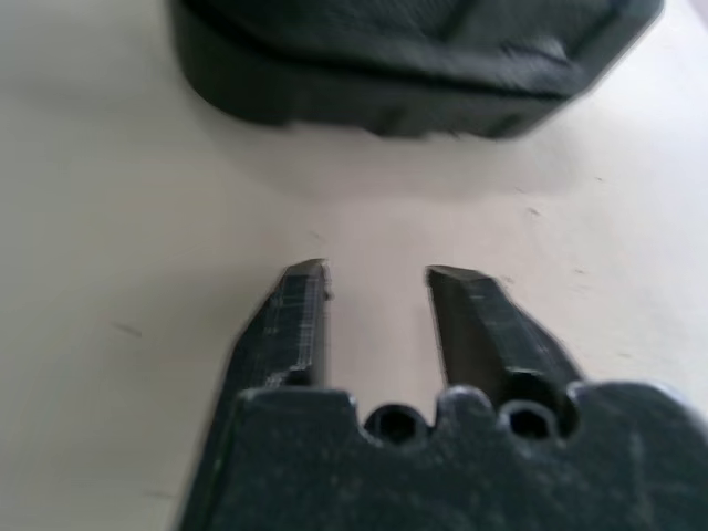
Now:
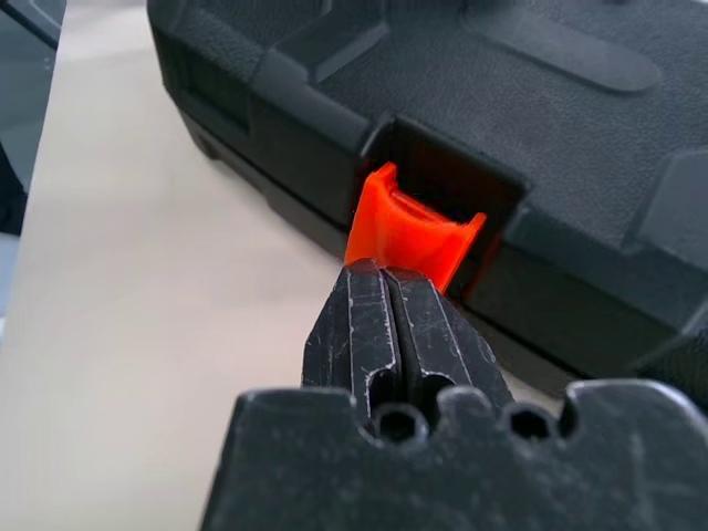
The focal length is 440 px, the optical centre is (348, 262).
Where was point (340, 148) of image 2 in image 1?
out of view
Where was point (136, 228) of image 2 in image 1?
out of view
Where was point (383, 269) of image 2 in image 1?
moved
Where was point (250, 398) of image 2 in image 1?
on the gripper
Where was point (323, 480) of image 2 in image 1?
on the gripper
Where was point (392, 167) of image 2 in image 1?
out of view
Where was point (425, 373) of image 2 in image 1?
on the gripper
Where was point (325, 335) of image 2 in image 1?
on the gripper
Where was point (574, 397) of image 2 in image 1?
on the gripper
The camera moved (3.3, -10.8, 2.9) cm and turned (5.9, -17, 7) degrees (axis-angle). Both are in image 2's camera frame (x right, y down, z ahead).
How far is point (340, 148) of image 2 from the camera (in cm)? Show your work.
Match in image 1: out of view, so can't triangulate
Estimated depth ≈ 11.3 cm
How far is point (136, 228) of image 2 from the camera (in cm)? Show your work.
Match in image 1: out of view, so can't triangulate
Estimated depth ≈ 16.3 cm
